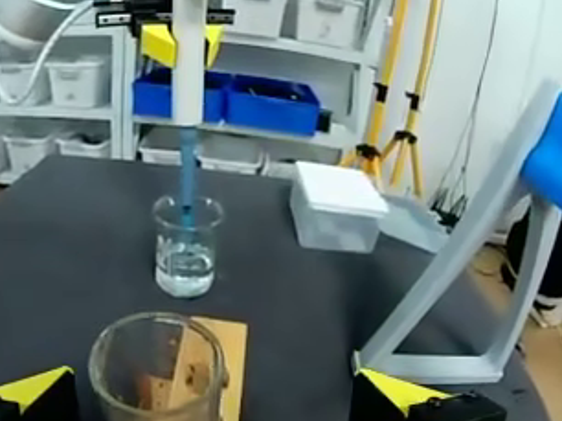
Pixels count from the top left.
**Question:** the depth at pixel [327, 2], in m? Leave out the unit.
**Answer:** 1.488

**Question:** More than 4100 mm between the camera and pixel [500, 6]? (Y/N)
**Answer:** N

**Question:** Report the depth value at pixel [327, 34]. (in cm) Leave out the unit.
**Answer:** 158.9

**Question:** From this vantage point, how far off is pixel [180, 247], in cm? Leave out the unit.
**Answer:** 33.2

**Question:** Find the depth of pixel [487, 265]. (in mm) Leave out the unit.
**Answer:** 2192

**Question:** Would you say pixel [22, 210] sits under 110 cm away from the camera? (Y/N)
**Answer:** Y

